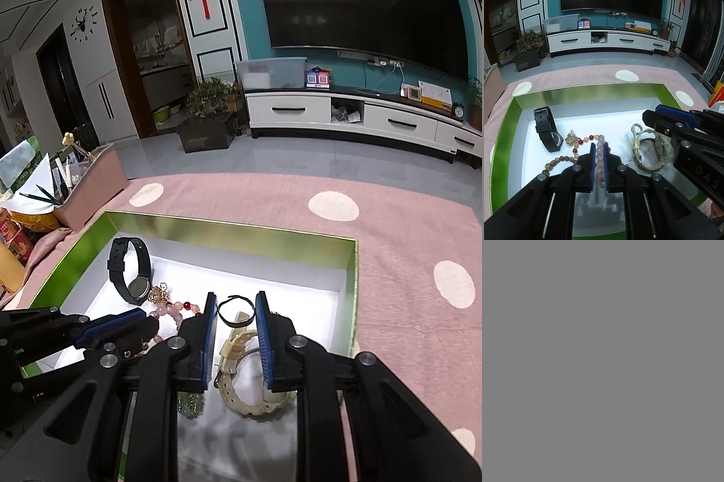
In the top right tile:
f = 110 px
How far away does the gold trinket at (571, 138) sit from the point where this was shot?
17.5 cm
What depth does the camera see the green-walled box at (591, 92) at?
17.8 cm
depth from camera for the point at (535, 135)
18.6 cm
